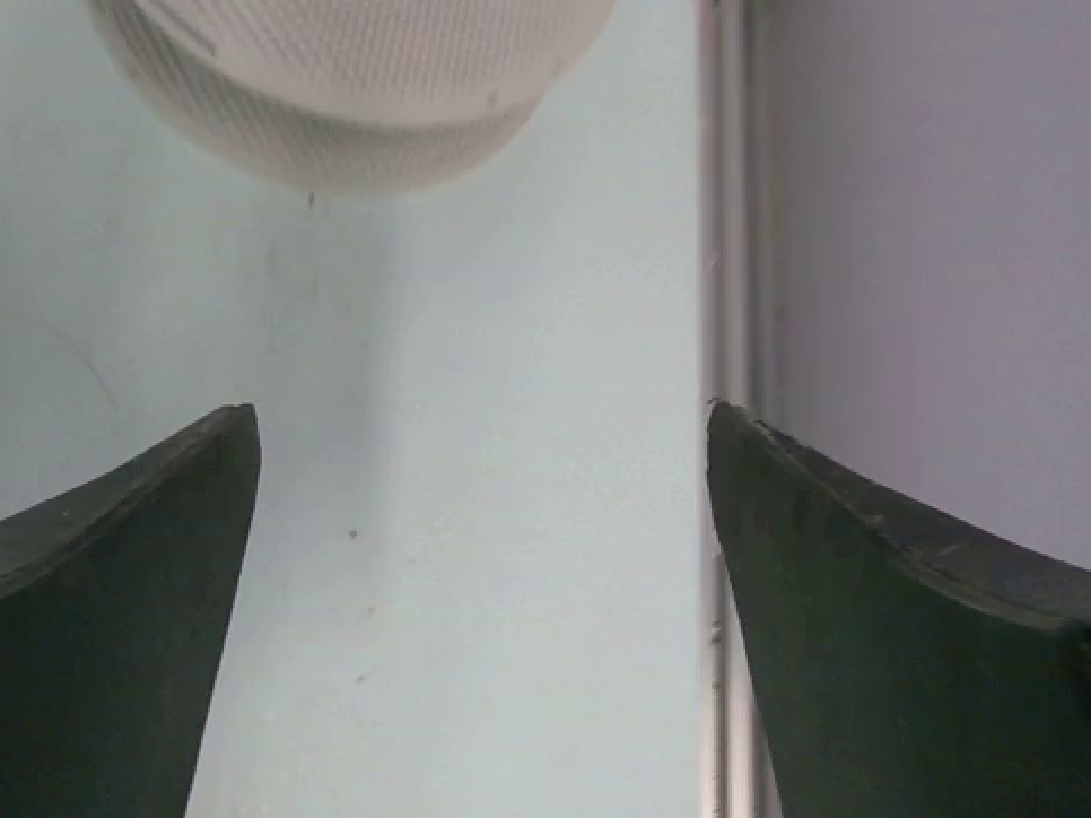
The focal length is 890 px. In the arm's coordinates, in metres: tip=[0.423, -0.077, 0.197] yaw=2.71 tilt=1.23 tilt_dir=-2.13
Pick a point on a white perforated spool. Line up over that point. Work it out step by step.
White perforated spool: at (434, 23)
Going straight down, the gripper lands at: (318, 523)
Error right in the picture ≈ 0.019 m
Error up in the picture ≈ 0.160 m
Picture right, in the arm's axes = (cos(yaw), sin(yaw)) = (cos(2.71), sin(2.71)) = (-0.908, 0.418)
Picture up, in the arm's axes = (-sin(yaw), cos(yaw)) = (-0.418, -0.908)
Move = error right × picture right + error up × picture up = 0.019 × (-0.908, 0.418) + 0.160 × (-0.418, -0.908) = (-0.084, -0.137) m
Target = tip + move = (0.423, -0.077) + (-0.084, -0.137) = (0.339, -0.214) m
Distance to move = √((-0.084)² + (-0.137)²) = 0.161 m
Lined up to begin with (within 0.02 m)? 0.161 ≥ 0.02, so no
